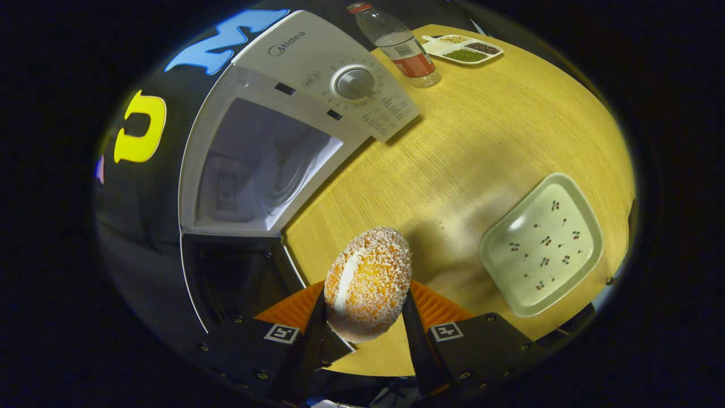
| the dark door at column 226, row 277 camera range (centimeters) | 23.1 |
| depth at the control knob at column 355, row 83 (centimeters) | 14.4 |
| the crumb-coated bun at column 369, row 281 depth value (centimeters) | 10.5 |
